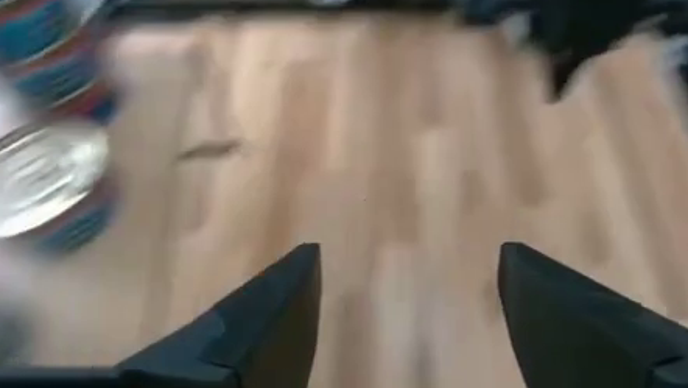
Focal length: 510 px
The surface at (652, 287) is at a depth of 45.9 centimetres.
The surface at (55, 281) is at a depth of 36.9 centimetres.
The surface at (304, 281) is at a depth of 8.6 centimetres.
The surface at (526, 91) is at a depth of 59.4 centimetres.
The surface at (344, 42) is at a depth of 65.5 centimetres.
